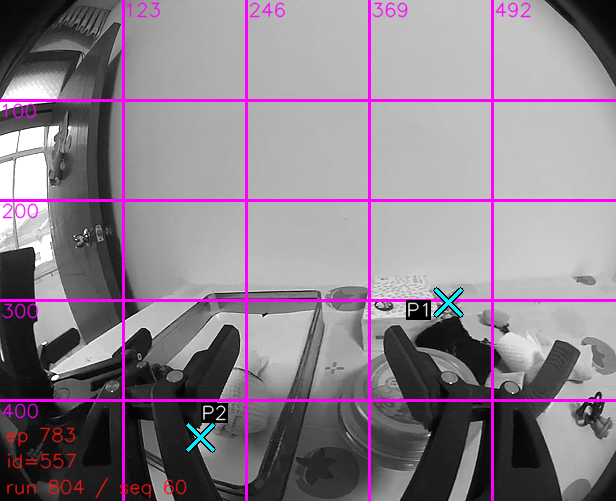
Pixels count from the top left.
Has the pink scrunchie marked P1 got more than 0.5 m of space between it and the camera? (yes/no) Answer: No
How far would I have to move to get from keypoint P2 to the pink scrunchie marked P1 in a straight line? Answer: 0.343 m
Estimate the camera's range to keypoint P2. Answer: 0.155 m
